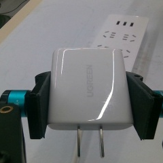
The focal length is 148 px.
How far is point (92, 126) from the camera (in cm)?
8.6
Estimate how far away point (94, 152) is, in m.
0.206
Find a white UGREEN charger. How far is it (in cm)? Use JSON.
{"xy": [88, 89], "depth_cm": 9.1}
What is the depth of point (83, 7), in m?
0.432
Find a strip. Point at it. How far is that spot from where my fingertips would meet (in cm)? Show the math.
Where the fingertips would meet: pixel (86, 91), depth ≈ 11.4 cm
Strip: pixel (119, 33), depth ≈ 29.4 cm
Ahead = object depth − fingertip depth = 29.4 − 11.4 = 18.0 cm
Right of the fingertips ≈ 8.2 cm
Down from the fingertips ≈ -10.3 cm
Total distance = √(ahead² + right² + down²) = √(18.0² + 8.2² + (-10.3)²) = 22.3 cm
